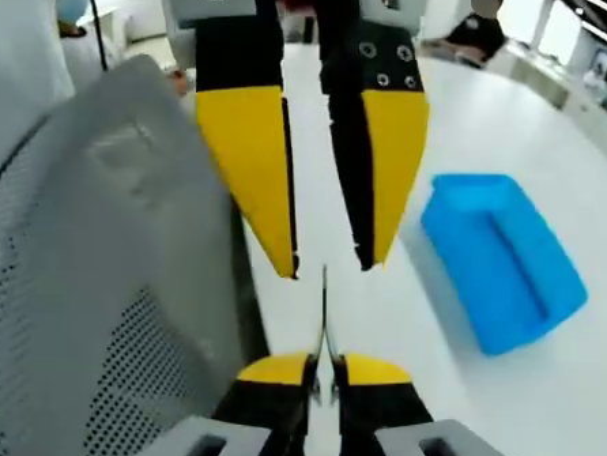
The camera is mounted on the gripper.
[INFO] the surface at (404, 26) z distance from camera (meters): 0.07
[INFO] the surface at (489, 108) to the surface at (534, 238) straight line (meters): 0.47
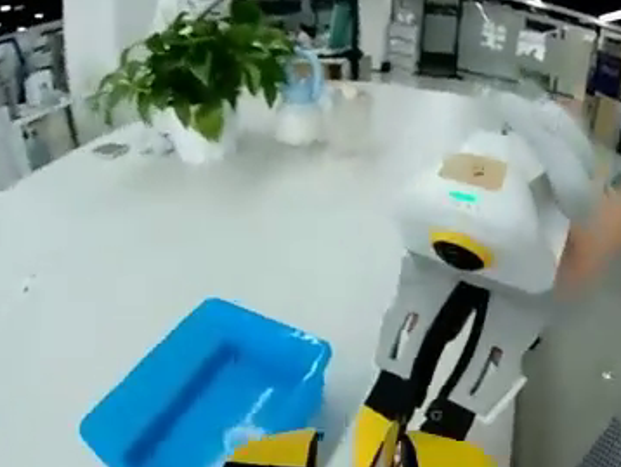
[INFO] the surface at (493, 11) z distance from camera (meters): 4.37
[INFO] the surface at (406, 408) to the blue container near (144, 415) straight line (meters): 0.21
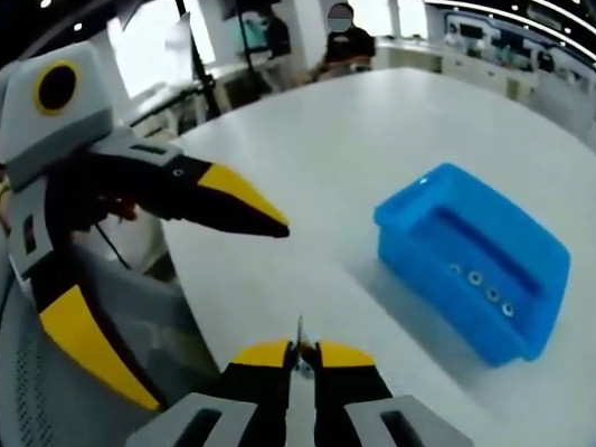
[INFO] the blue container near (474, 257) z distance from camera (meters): 0.18
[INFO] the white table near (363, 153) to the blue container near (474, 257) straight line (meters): 0.22
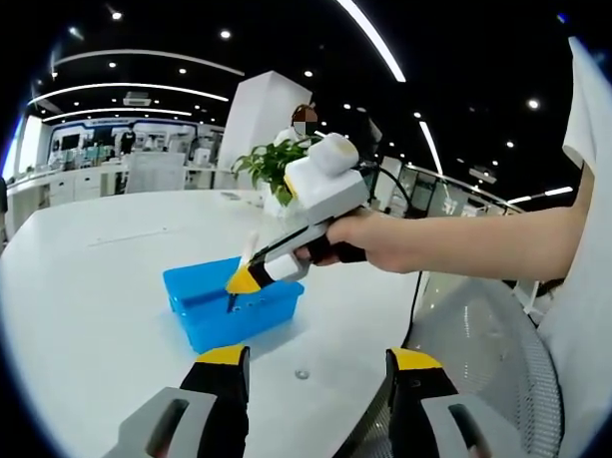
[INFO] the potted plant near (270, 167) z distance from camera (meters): 0.74
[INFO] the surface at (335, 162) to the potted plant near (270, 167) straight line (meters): 0.60
